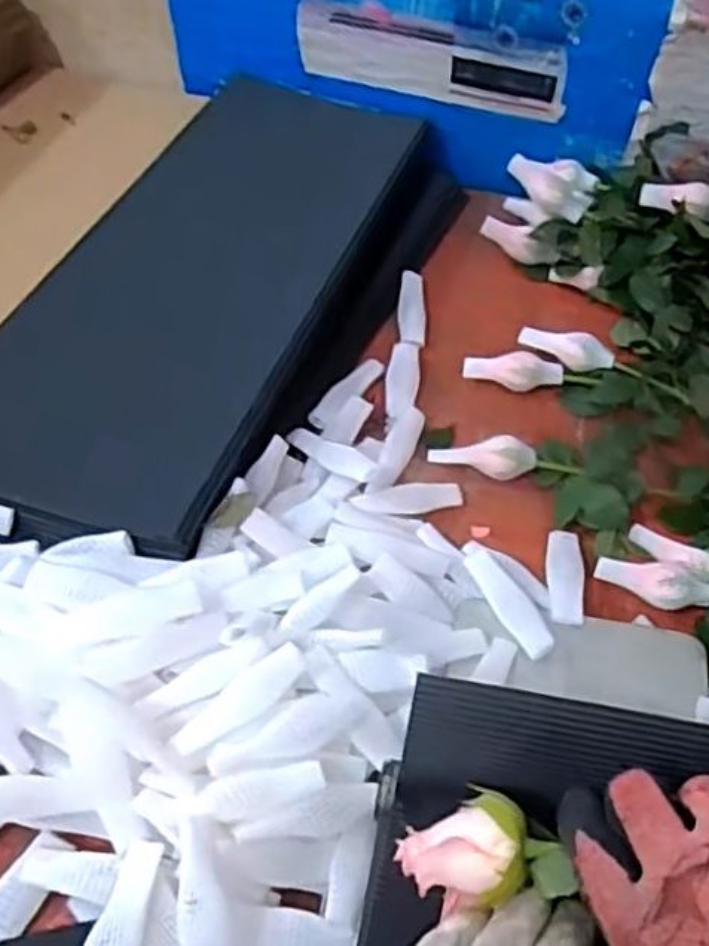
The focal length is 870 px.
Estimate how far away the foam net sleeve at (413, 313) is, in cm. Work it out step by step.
Opposite edges: (411, 270), (411, 343)
Actual span ≈ 6.7 cm
Apparent span = 343 - 270 = 73 px
Depth = focal length * actual span / apparent span = 870 * 6.7 / 73 = 79.8 cm
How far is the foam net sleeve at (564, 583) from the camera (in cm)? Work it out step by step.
Opposite edges: (564, 531), (564, 624)
Actual span ≈ 6.7 cm
Apparent span = 624 - 531 = 93 px
Depth = focal length * actual span / apparent span = 870 * 6.7 / 93 = 62.7 cm
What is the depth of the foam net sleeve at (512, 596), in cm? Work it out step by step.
Opposite edges: (466, 544), (547, 654)
Actual span ≈ 9.5 cm
Apparent span = sqrt((547 - 466)^2 + (654 - 544)^2) = 137 px
Depth = focal length * actual span / apparent span = 870 * 9.5 / 137 = 60.3 cm
